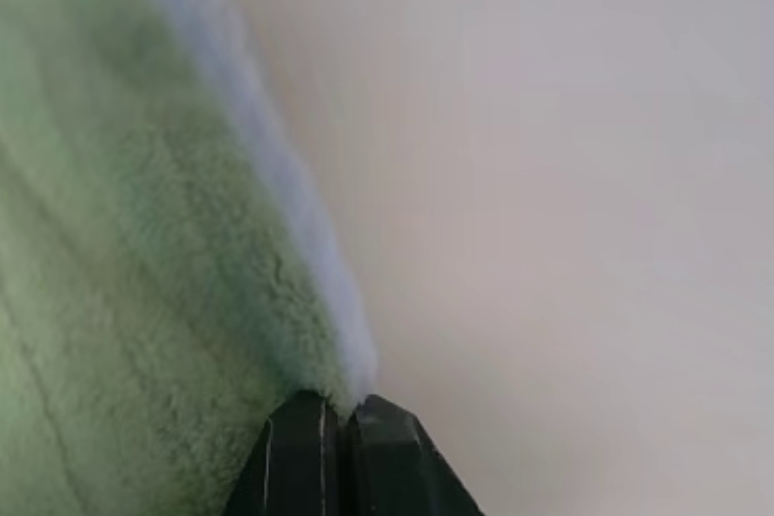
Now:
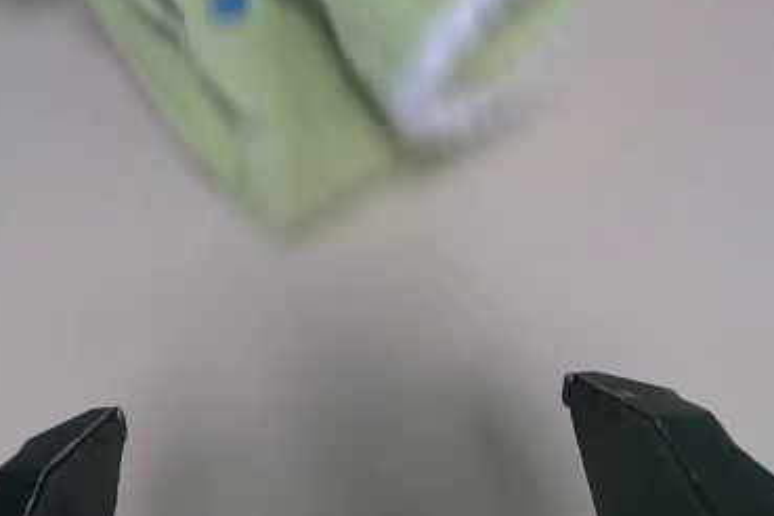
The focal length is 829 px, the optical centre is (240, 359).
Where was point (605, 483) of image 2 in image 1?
on the gripper
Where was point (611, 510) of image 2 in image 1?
on the gripper
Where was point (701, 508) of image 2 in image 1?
on the gripper
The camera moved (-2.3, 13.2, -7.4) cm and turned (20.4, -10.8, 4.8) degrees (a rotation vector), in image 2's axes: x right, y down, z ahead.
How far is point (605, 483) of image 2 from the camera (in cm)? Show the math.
In image 1: it moves with the camera, so can't triangulate
Depth by eye: about 11.3 cm
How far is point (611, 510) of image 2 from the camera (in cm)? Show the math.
In image 1: it moves with the camera, so can't triangulate
Depth by eye: about 11.0 cm
